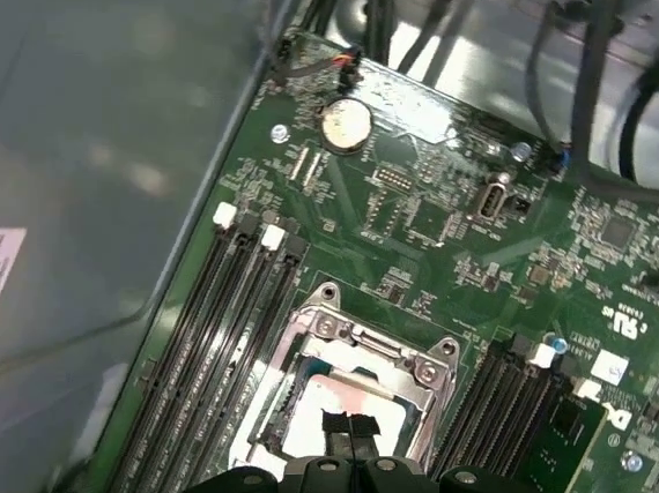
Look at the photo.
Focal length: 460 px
pixel (126,342) camera depth: 181 millimeters
camera range to pixel (339,30): 212 millimeters
depth to pixel (330,180): 196 millimeters
pixel (109,203) observed depth: 123 millimeters
closer to viewer pixel (261,271) vs pixel (205,58): Pixel (205,58)
spatial distance pixel (109,203) to pixel (205,58): 55 millimeters
